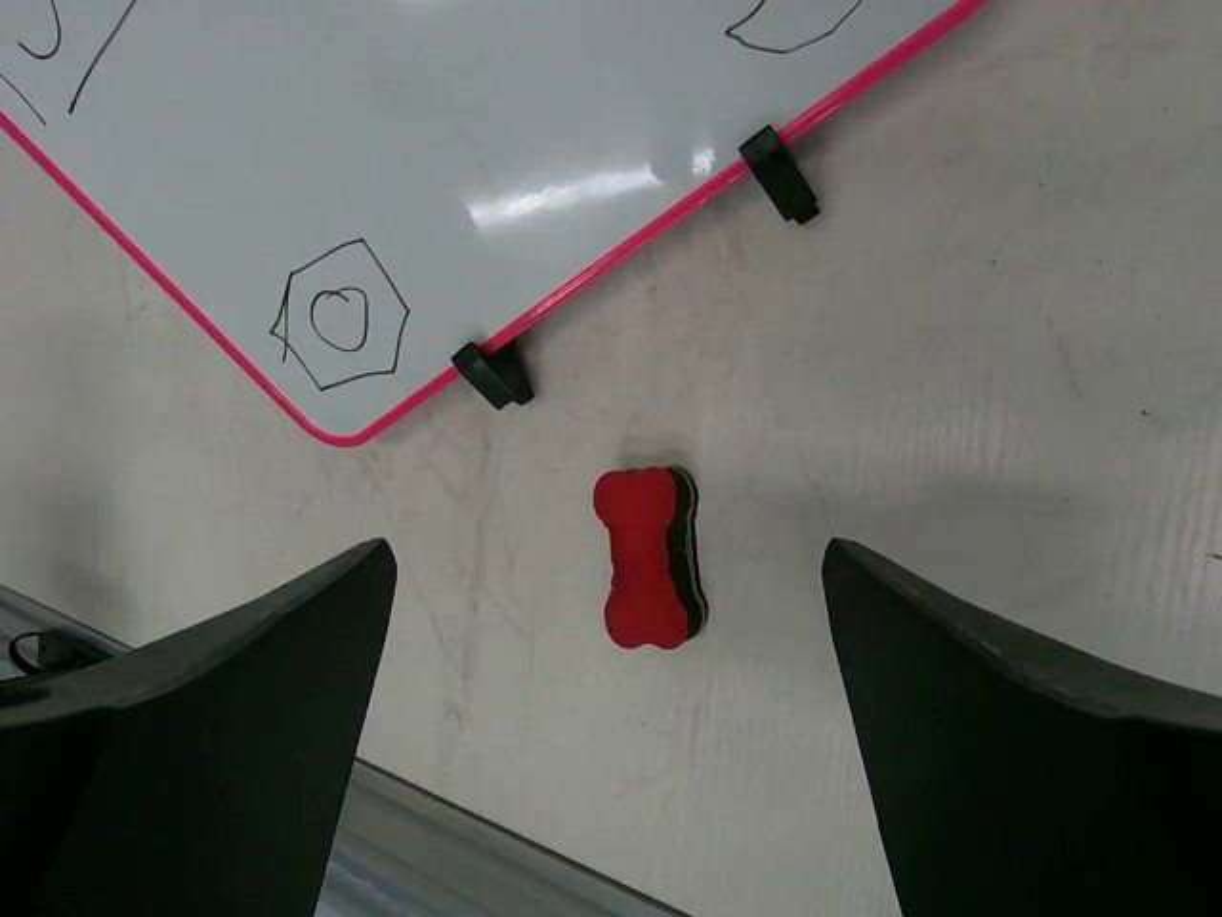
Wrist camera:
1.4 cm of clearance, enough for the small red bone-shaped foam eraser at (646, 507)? no
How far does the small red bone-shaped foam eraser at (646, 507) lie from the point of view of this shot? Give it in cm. about 29.3 cm
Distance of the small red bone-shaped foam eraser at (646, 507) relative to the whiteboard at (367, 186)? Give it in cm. about 16.9 cm
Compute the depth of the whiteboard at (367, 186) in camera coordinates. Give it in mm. about 295 mm
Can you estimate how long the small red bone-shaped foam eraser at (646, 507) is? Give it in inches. about 2.7 in
